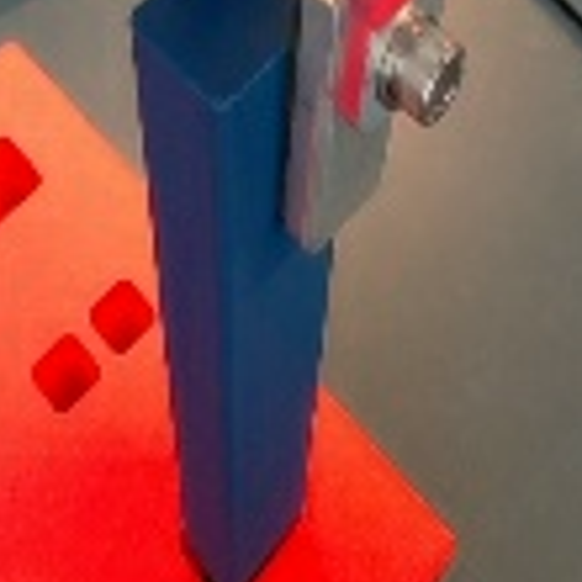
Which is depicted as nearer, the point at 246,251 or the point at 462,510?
the point at 246,251

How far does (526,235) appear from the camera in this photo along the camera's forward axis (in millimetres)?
378

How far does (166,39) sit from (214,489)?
101 mm

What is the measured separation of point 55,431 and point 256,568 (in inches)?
2.91

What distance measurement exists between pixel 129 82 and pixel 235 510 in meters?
0.236

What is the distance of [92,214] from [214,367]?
151 mm

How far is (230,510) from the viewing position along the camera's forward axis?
201 mm

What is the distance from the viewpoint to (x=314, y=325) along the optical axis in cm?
18.5

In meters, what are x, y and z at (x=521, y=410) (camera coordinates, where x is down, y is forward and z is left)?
(0.036, 0.338, -0.091)

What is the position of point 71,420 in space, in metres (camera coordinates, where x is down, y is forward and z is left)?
(0.031, 0.262, 0.071)

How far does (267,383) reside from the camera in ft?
0.586

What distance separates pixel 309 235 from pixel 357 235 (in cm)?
23.5

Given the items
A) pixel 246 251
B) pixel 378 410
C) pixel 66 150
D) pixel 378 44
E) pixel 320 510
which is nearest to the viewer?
pixel 378 44

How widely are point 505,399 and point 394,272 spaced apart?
0.061 m

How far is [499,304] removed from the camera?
1.181 feet

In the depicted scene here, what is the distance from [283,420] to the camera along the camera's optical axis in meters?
0.199

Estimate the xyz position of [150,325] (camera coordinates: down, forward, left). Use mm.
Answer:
(9, 297, 51)

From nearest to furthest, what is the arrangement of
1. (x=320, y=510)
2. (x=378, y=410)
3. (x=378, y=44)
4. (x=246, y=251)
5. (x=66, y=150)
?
(x=378, y=44) → (x=246, y=251) → (x=320, y=510) → (x=66, y=150) → (x=378, y=410)

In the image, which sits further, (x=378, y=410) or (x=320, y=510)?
(x=378, y=410)

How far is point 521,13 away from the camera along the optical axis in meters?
0.442

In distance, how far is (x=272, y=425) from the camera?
19.4cm

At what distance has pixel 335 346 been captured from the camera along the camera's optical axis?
34.4cm

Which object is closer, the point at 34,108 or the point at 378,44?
the point at 378,44
